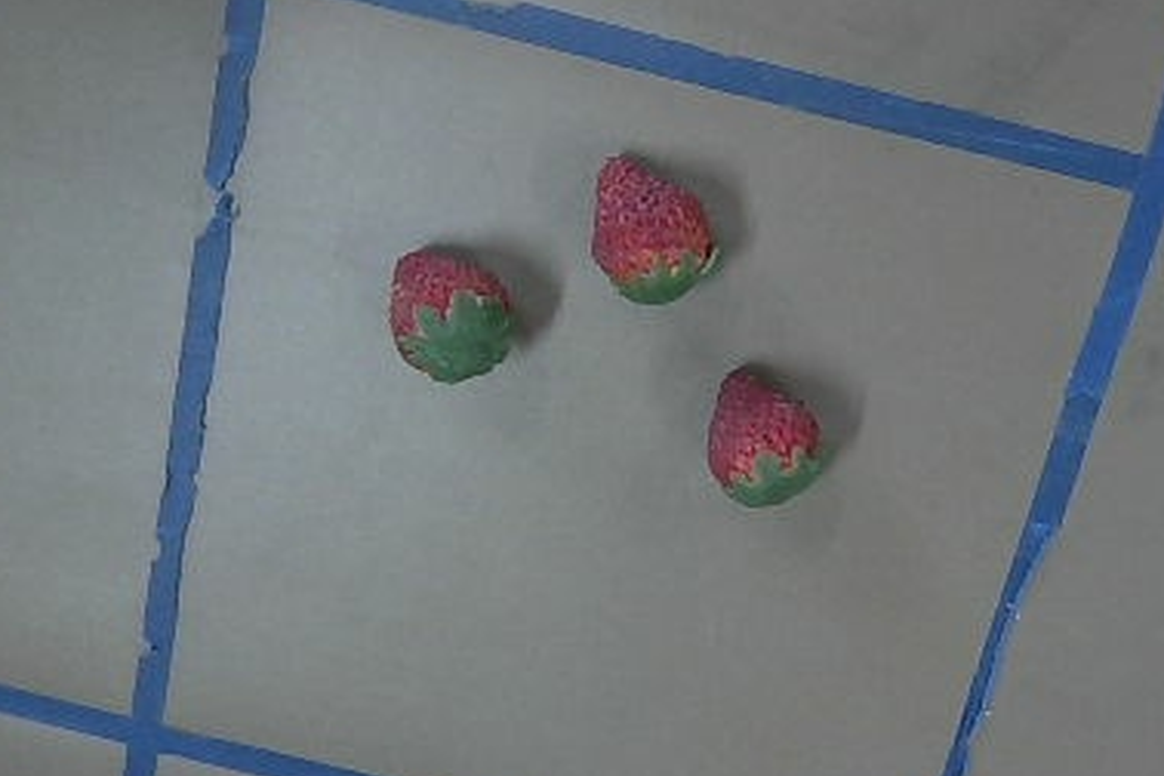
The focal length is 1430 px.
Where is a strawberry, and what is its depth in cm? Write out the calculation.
Position in the image: (648, 238)
Opposite edges: (599, 209), (705, 272)
Span in the image = sqrt((705 - 599)^2 + (272 - 209)^2) = 123 px
Actual span ≈ 3.1 cm
Depth = focal length * actual span / span in the image = 1430 * 3.1 / 123 = 36.0 cm
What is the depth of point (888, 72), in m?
0.371
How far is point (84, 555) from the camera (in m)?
0.421
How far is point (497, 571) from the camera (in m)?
0.416
